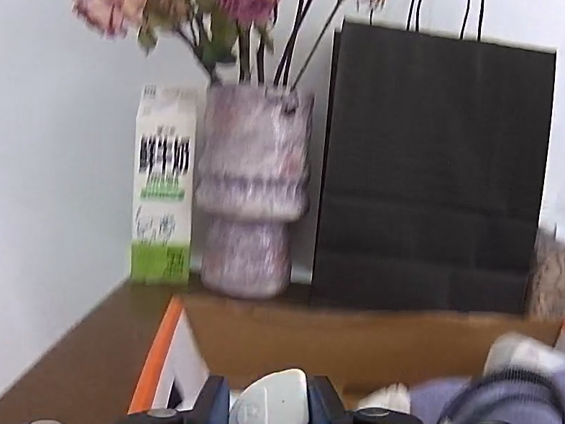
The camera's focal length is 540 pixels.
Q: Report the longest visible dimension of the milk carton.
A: 9.2 in
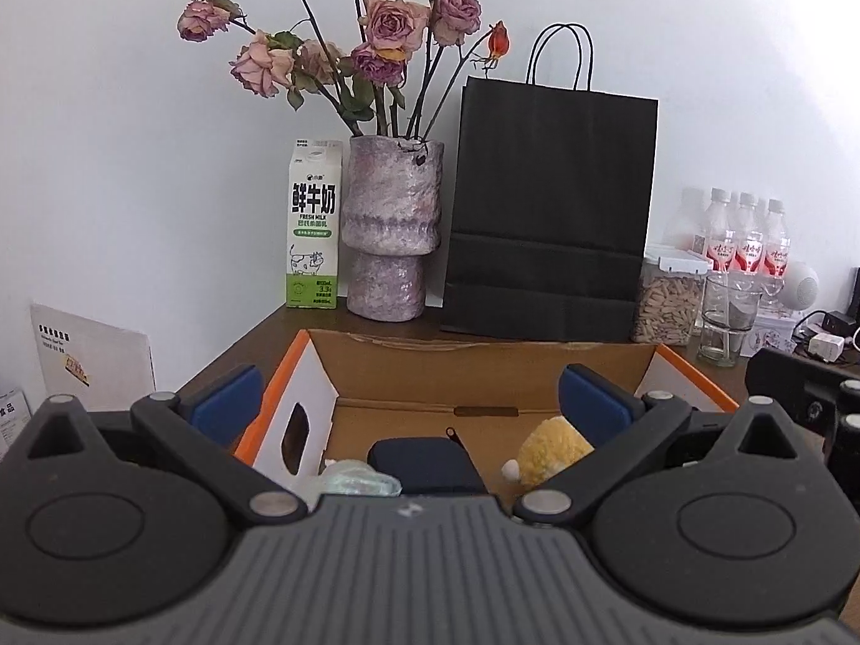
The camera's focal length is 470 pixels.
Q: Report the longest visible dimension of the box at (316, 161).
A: 9.1 in
